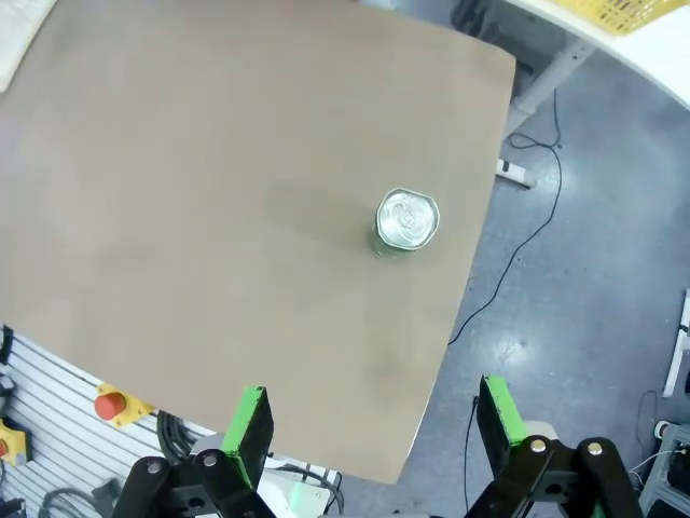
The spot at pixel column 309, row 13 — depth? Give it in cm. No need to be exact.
45 cm
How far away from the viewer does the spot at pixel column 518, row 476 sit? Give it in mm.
76 mm
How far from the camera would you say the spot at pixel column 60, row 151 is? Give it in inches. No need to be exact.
18 in
